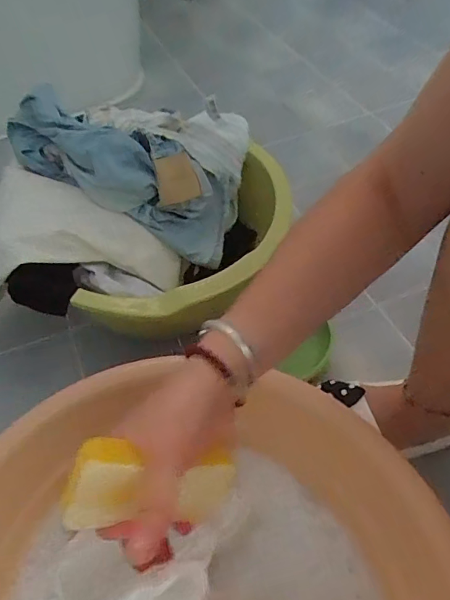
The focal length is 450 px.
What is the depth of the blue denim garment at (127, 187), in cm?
62.0
